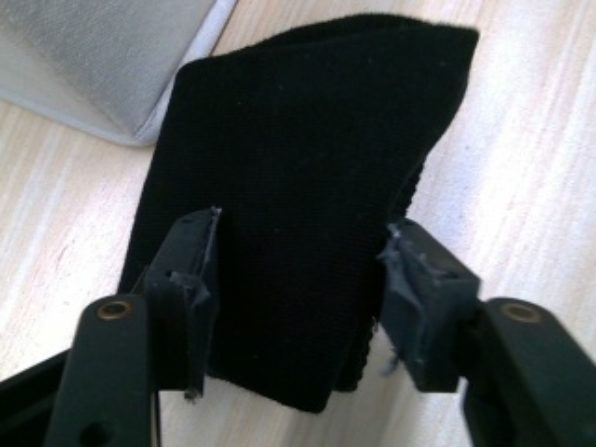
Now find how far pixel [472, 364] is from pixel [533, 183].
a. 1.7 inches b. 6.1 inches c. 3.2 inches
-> c
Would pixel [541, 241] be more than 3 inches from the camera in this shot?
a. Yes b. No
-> a
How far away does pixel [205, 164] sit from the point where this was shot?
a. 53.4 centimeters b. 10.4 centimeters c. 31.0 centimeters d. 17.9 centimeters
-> b
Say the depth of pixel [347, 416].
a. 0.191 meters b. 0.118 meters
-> b
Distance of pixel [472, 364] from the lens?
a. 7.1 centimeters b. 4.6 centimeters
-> a
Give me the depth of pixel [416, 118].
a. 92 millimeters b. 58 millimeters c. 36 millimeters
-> a
